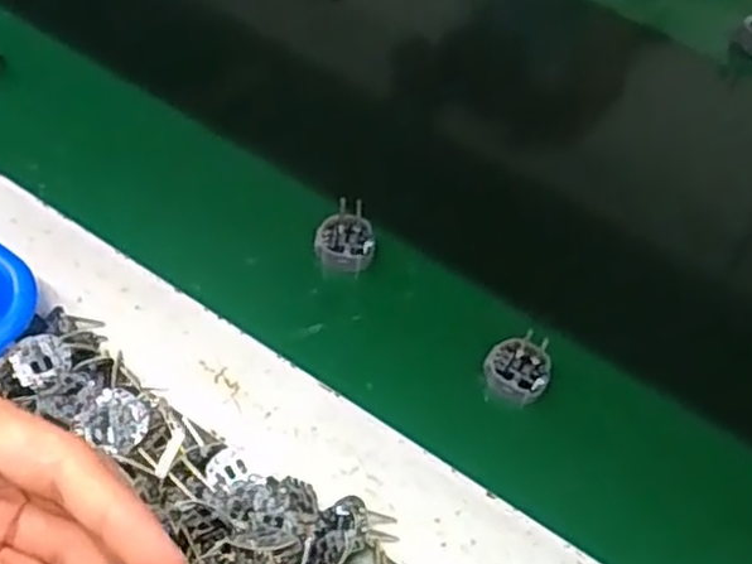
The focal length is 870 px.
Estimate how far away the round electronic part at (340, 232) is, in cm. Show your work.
Edges: (344, 198), (344, 273)
Physical size: about 3.8 cm
Size in pixels = 273 - 198 = 75 px
Distance from the camera = focal length * physical size / size in pixels = 870 * 3.8 / 75 = 44.1 cm
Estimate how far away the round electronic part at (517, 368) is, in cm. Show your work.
Edges: (529, 330), (529, 404)
Physical size: about 3.4 cm
Size in pixels = 404 - 330 = 74 px
Distance from the camera = focal length * physical size / size in pixels = 870 * 3.4 / 74 = 40.0 cm
